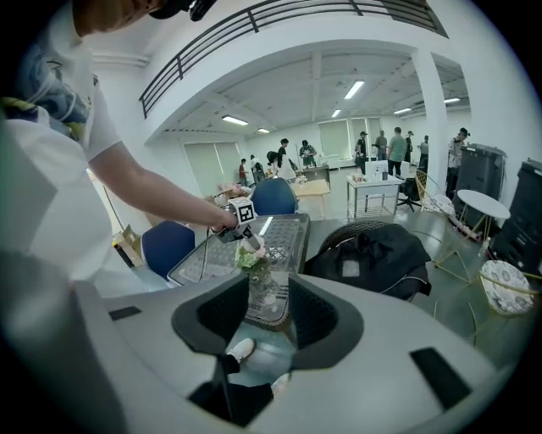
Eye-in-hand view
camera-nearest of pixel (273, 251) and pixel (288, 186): Pixel (273, 251).
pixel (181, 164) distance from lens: 2.90 metres.
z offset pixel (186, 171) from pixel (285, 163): 0.77 metres.
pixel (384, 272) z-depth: 0.33 metres.
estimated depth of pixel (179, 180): 2.84 metres.
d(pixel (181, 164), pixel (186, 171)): 0.25 metres.
